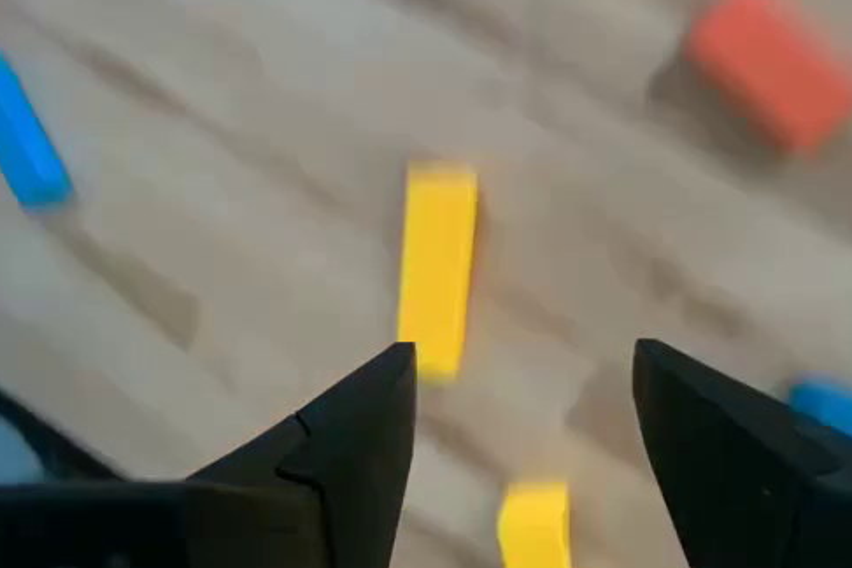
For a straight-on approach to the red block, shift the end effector 0.10 m right and 0.05 m up.
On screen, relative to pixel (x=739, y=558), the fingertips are higher.
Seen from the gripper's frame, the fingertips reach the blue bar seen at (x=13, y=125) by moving 0.26 m left, 0.02 m up and 0.21 m forward.
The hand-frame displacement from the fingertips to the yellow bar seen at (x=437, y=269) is 0.03 m left, 0.03 m down and 0.14 m forward.
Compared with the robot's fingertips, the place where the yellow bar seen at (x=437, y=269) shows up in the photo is higher.
